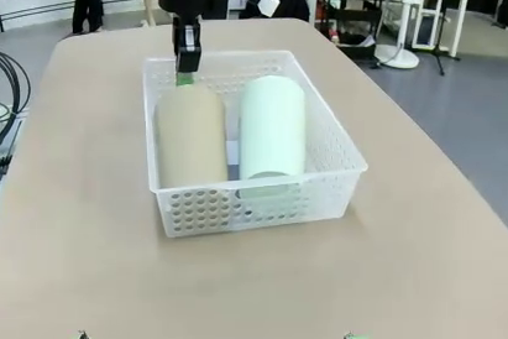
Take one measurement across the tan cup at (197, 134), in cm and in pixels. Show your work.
Real span ≈ 7.3 cm
Opposite edges: (156, 137), (224, 133)
Span in the image = √((224 − 156)² + (137 − 133)²) = 68 px
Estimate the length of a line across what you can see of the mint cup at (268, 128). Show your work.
Real span ≈ 7.3 cm
Opposite edges: (239, 128), (305, 128)
Span in the image = 305 − 239 = 66 px
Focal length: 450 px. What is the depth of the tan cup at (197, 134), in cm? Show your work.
Distance from the camera = focal length × real span ÷ span in the image = 450 × 7.3 ÷ 68 = 48.3 cm
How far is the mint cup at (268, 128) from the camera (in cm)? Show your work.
Distance from the camera = focal length × real span ÷ span in the image = 450 × 7.3 ÷ 66 = 49.8 cm
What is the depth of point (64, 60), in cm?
84.2
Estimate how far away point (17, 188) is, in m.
0.523
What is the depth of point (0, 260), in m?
0.434
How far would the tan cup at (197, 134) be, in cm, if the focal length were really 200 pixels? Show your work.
Distance from the camera = focal length × real span ÷ span in the image = 200 × 7.3 ÷ 68 = 21.5 cm
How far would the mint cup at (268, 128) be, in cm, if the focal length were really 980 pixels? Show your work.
Distance from the camera = focal length × real span ÷ span in the image = 980 × 7.3 ÷ 66 = 108.4 cm
